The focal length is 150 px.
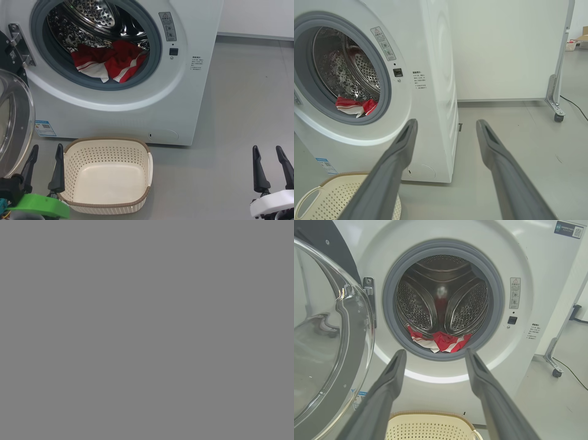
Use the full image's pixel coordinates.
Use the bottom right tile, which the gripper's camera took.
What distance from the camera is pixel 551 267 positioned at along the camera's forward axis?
33.2 cm

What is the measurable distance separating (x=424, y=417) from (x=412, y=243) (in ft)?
1.523

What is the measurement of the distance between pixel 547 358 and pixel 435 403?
96.0 cm

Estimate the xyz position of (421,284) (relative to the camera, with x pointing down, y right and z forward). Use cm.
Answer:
(-18.0, -7.6, 58.5)

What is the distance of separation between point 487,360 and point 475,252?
0.294 m

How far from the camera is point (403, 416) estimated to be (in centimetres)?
42.7

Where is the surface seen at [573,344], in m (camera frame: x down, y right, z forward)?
(0.149, 1.358, 1.568)

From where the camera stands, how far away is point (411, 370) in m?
0.463

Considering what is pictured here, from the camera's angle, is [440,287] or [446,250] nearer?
[446,250]

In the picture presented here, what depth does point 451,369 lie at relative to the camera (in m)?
0.463

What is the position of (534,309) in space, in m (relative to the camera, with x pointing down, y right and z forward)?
(-0.050, 0.226, 0.372)

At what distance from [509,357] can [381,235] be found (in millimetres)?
441

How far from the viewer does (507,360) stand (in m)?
0.432

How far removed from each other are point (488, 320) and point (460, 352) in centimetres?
11.8

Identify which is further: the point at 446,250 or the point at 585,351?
the point at 585,351

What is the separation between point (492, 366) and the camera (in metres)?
0.444

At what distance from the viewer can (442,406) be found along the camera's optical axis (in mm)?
501

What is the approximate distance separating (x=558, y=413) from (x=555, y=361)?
0.590 metres

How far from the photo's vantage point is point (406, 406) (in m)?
0.501

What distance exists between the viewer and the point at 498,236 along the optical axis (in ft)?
1.030

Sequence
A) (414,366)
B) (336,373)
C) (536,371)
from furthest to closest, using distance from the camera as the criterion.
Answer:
(536,371) > (414,366) > (336,373)

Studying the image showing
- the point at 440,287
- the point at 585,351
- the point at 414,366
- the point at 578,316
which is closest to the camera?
the point at 414,366
